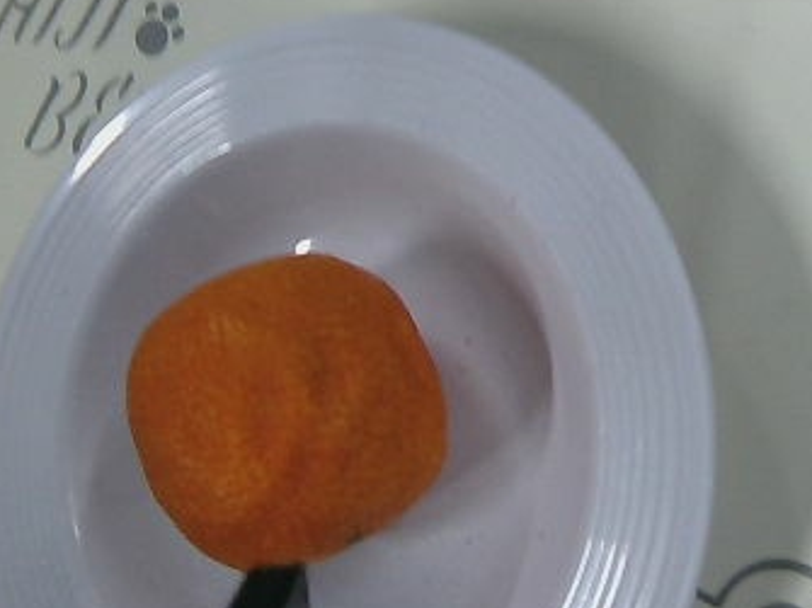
sideways + vertical offset from gripper axis to the orange at (284, 396)
a: right by 2.9 in, then up by 0.1 in
b: left by 2.9 in, then up by 0.1 in
b
What distance separates the orange at (284, 396) from the camera?
a: 15.0 in
b: 6.2 in
c: 9.6 in
c
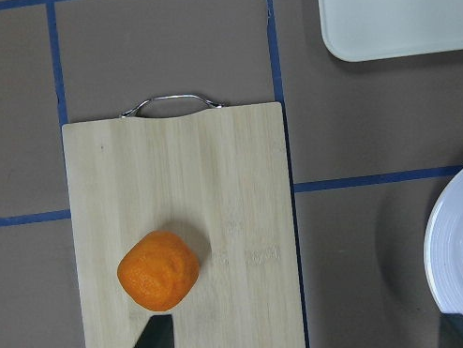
What distance separates the orange at (158, 271) from the camera?
a: 16.2 in
b: 10.1 in
a
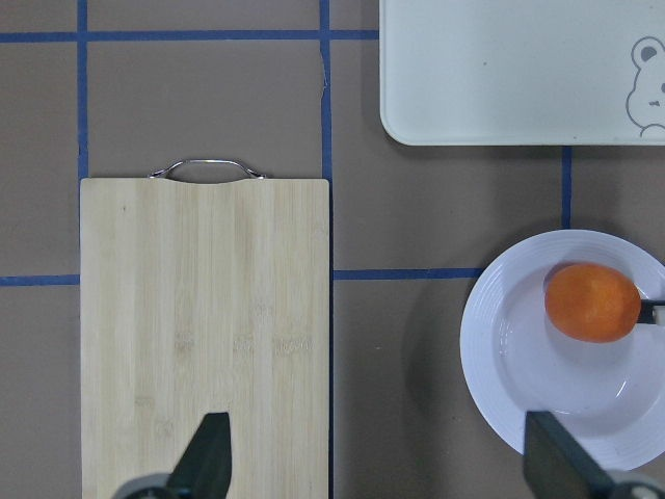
What distance separates the plate at (604, 390) from the camera?
a: 42.0 in
b: 12.9 in
c: 28.4 in
d: 19.2 in
d
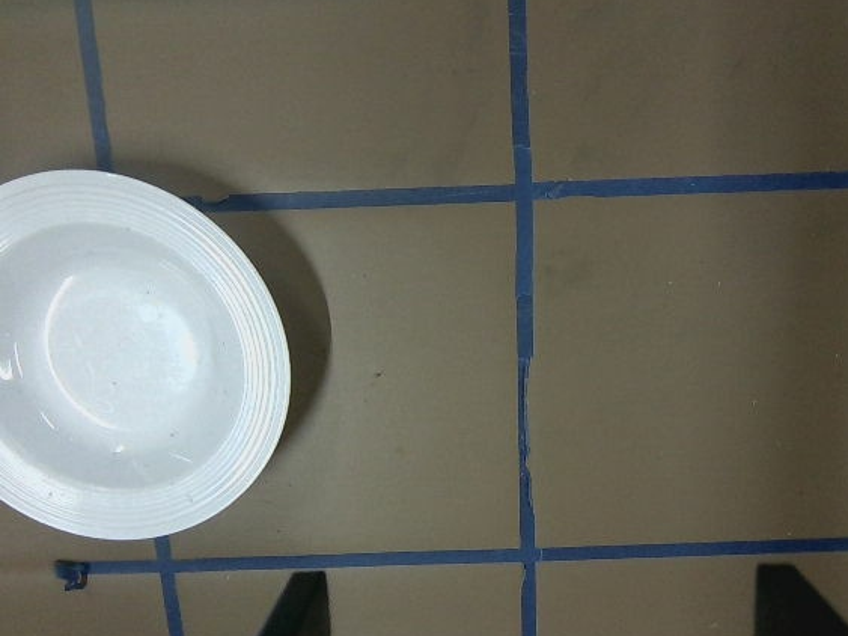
What distance separates the plate at (145, 371) from the camera?
a: 29.8 in
b: 91.9 in
c: 52.3 in
d: 17.0 in
d
